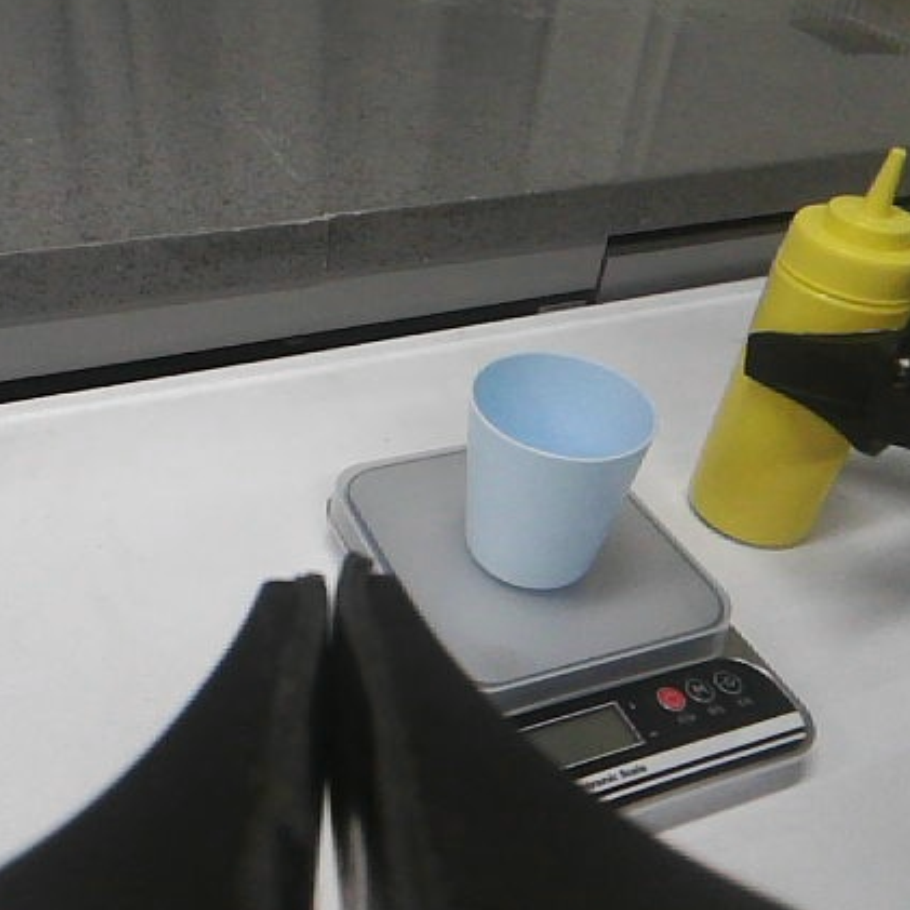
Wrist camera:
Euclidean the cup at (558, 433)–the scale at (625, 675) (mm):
104
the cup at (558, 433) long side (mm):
98
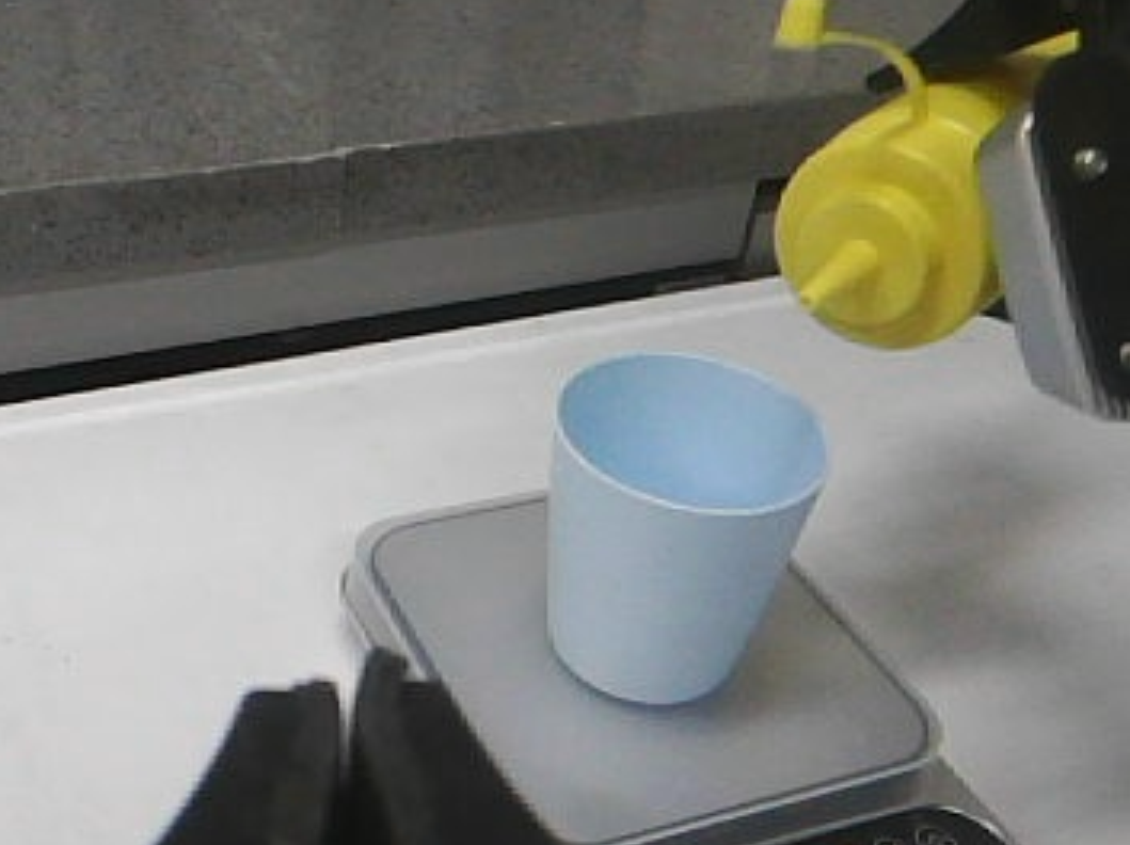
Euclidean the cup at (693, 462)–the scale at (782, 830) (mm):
106
